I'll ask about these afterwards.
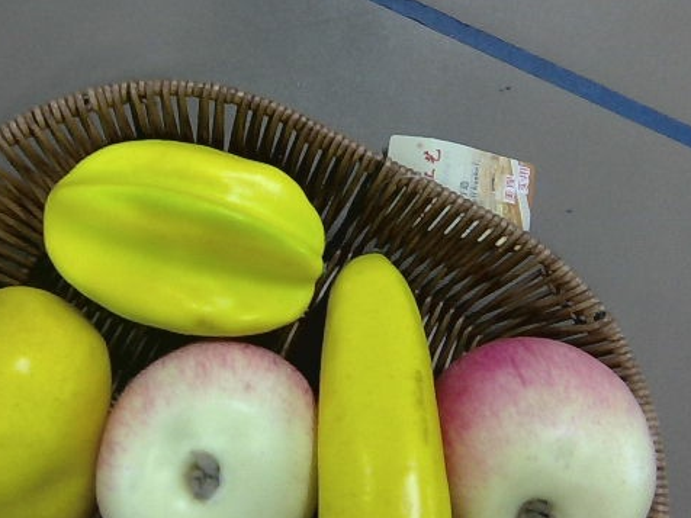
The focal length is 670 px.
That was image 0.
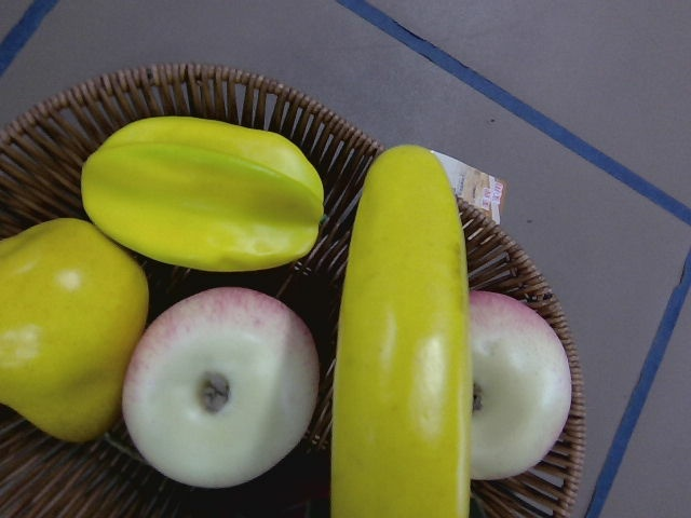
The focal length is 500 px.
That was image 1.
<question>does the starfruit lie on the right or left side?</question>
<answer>left</answer>
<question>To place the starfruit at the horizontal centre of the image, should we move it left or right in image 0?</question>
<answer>right</answer>
